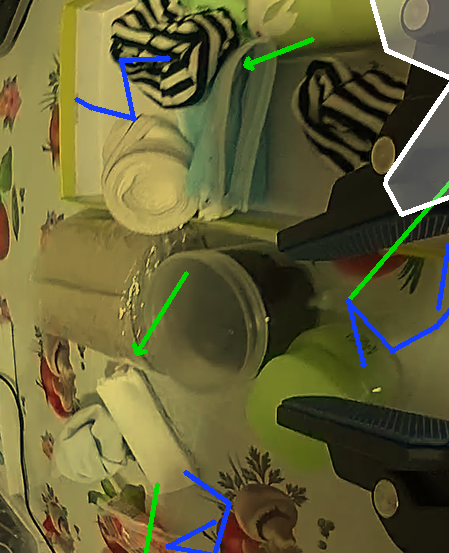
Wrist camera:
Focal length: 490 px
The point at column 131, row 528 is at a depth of 35.7 centimetres.
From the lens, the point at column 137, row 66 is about 24.5 centimetres away.
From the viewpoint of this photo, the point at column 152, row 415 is 34.1 centimetres away.
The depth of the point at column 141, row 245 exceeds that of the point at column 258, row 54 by 5.4 centimetres.
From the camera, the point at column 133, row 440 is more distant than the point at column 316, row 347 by 14.2 centimetres.
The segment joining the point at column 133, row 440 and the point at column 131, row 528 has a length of 8.6 centimetres.
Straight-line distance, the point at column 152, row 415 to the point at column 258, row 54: 25.3 centimetres.
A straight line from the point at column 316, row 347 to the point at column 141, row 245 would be 10.9 centimetres long.
